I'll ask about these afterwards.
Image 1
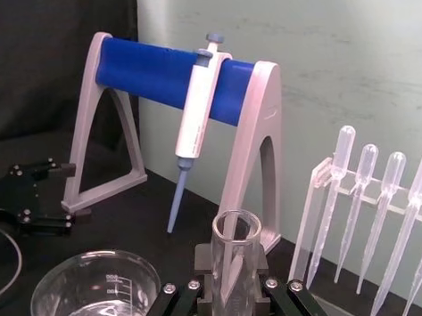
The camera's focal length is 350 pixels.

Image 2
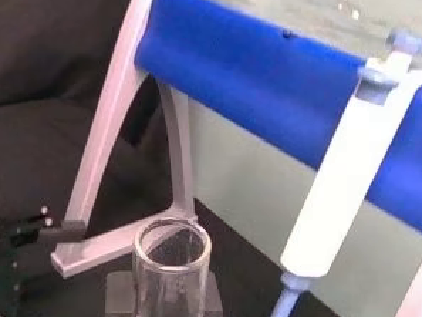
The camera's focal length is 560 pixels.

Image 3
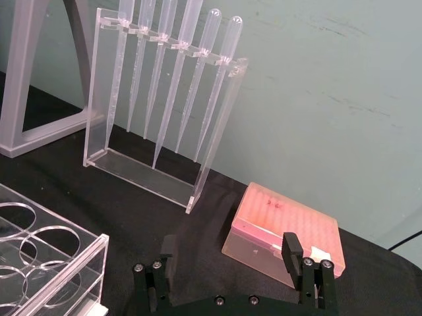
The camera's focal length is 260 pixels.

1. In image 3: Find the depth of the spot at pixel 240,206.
28.4 centimeters
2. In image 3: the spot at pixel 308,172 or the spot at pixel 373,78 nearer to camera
The spot at pixel 373,78
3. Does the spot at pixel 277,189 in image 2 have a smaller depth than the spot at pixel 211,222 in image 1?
No
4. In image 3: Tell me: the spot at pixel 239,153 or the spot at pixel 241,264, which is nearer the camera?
The spot at pixel 241,264
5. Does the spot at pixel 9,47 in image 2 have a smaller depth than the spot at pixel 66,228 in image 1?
No
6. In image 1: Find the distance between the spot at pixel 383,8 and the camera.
63.1 centimeters
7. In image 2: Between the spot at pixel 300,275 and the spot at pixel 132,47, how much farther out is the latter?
12.3 centimeters
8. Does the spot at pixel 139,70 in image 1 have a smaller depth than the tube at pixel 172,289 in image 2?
No
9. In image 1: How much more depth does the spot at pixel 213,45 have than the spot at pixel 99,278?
5.4 centimeters
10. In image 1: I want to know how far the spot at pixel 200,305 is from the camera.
13.3 centimeters
